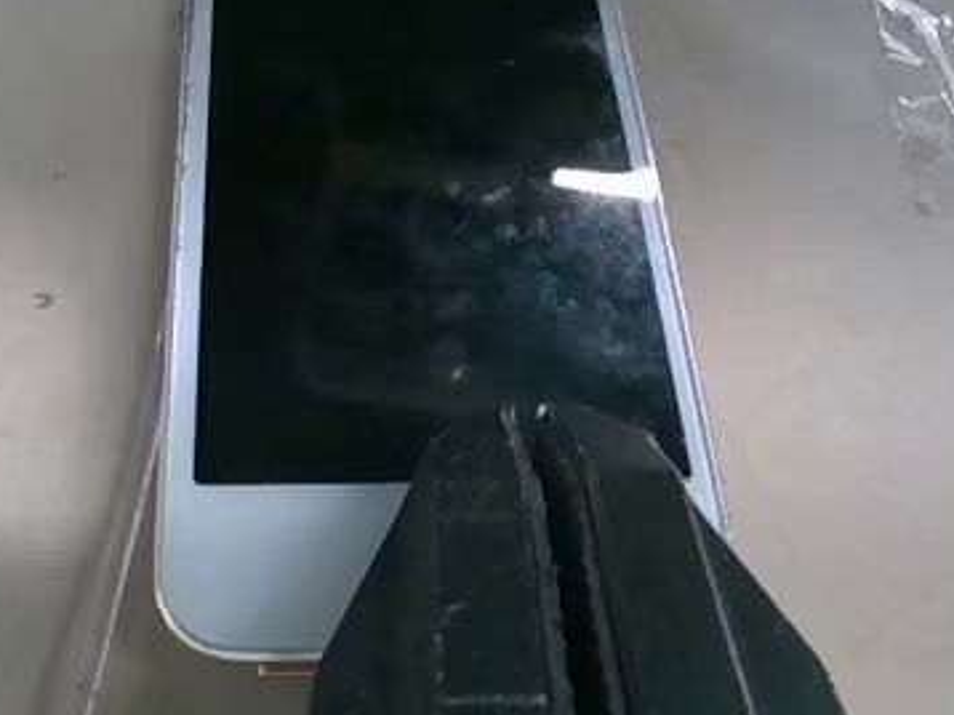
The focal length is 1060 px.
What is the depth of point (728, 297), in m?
0.13
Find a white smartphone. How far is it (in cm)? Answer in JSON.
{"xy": [419, 222], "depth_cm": 12.2}
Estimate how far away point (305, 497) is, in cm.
10.4
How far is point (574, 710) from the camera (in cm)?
6.3
